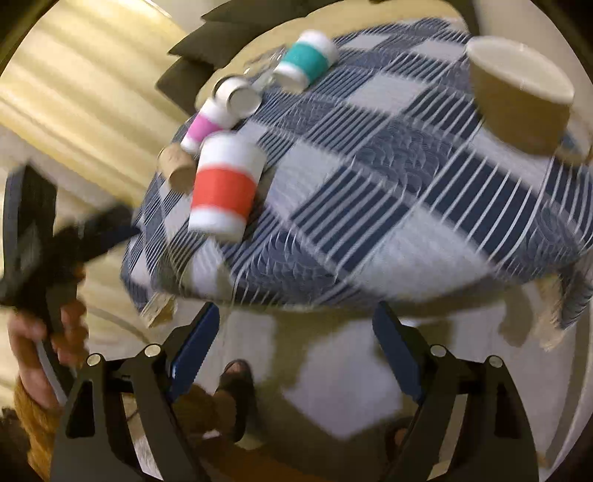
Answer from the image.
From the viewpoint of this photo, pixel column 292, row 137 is 24.5 centimeters away.
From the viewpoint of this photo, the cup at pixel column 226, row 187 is 18.9 centimeters away.
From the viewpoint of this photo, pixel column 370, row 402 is 43.1 centimeters away.
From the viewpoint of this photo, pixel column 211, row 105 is 29.3 centimeters away.
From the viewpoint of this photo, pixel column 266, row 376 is 59.4 centimeters away.
